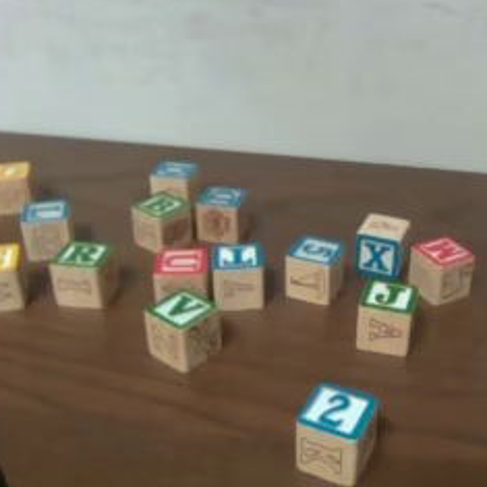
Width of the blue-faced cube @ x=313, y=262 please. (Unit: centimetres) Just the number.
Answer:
3.6
